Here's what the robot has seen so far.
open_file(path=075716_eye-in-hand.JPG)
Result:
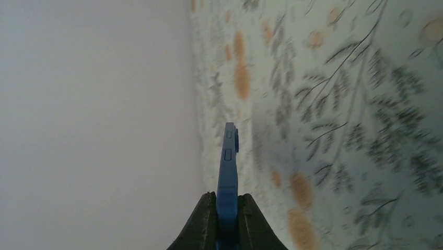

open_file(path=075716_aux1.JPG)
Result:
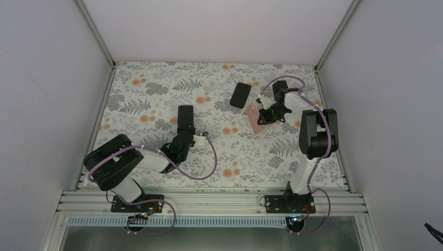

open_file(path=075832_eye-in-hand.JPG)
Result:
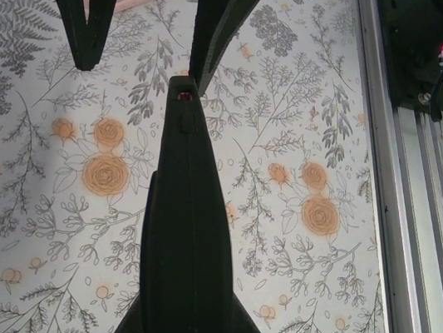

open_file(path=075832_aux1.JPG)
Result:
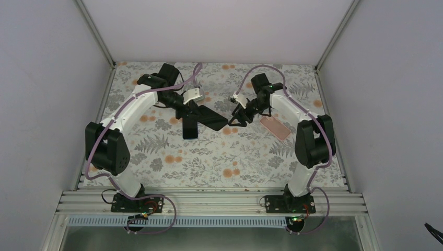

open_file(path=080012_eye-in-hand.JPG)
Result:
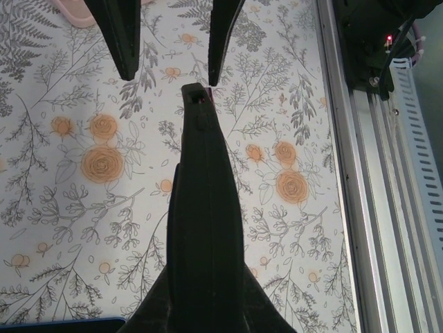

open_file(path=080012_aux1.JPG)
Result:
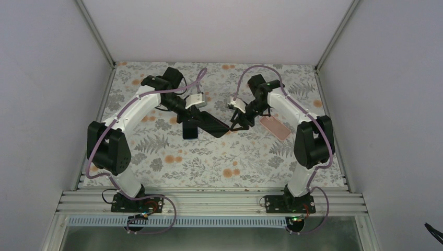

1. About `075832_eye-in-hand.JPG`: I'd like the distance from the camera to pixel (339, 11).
19.0 inches
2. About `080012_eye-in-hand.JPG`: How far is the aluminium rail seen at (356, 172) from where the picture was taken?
14.7 inches
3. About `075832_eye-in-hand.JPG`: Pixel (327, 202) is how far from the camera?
14.3 inches
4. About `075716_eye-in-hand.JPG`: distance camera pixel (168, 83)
20.0 inches
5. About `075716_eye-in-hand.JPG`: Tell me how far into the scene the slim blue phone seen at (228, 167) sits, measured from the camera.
3.9 inches
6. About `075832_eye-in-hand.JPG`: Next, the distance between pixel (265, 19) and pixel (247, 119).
5.7 inches
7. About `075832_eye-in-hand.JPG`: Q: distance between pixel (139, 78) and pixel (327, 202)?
8.6 inches
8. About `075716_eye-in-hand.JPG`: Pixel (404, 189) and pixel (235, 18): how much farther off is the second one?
6.1 inches
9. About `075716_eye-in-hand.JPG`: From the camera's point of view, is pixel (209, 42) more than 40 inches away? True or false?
false
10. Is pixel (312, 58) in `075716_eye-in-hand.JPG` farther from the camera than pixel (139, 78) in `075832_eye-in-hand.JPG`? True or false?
false
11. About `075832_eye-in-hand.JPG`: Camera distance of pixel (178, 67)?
14.5 inches
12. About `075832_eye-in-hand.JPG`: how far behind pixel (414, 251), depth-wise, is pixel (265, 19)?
2.5 inches
